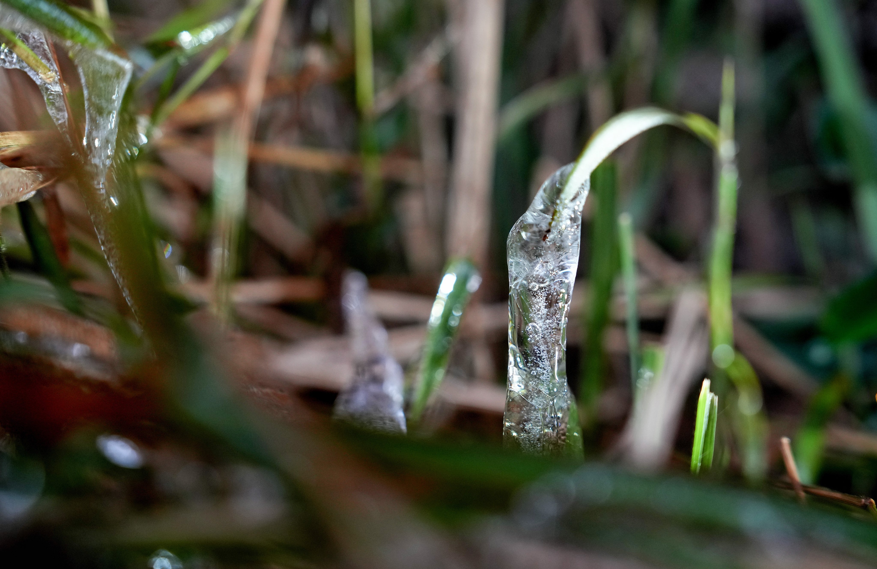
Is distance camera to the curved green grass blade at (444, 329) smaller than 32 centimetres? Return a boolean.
true
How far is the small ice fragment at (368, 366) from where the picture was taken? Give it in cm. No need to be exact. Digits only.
16
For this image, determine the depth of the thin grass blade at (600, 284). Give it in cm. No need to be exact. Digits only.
18
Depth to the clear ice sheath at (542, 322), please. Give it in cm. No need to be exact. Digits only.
13
